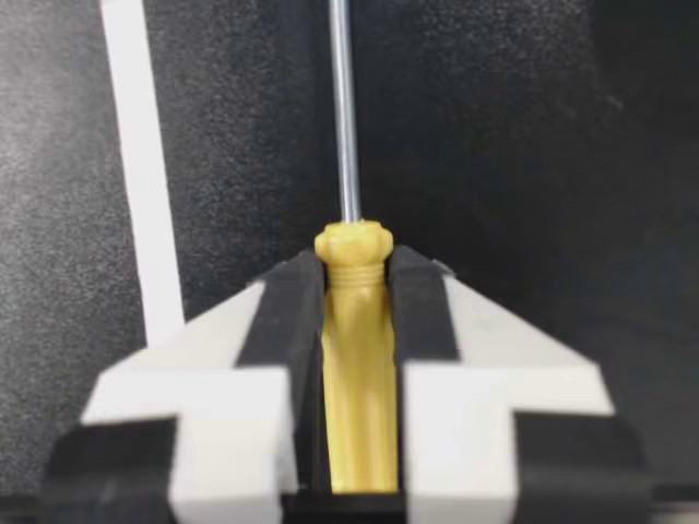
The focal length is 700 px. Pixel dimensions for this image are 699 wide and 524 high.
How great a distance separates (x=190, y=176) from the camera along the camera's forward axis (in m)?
0.162

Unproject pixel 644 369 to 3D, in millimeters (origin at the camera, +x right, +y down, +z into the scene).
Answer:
(73, 24, 169)

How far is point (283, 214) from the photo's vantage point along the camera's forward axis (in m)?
0.163

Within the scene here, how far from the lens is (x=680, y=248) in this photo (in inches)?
6.49

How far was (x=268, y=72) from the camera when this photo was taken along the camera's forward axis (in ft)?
0.518

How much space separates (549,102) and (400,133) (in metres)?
0.035

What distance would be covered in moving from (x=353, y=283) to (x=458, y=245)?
1.84 inches

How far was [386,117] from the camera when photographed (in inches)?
6.29

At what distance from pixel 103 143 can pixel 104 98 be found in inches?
0.40

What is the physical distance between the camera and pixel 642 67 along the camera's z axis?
158 millimetres

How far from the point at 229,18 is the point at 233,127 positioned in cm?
2.4

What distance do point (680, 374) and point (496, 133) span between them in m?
0.075

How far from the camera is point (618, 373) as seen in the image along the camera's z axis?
0.169 metres

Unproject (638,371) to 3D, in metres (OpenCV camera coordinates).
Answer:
(0.071, 0.024, 0.169)

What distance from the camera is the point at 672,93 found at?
0.523 ft

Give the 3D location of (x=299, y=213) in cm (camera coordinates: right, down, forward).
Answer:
(-1.1, -1.4, 16.3)

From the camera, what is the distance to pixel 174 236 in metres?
0.164

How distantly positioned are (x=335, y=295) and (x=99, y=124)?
0.243 ft
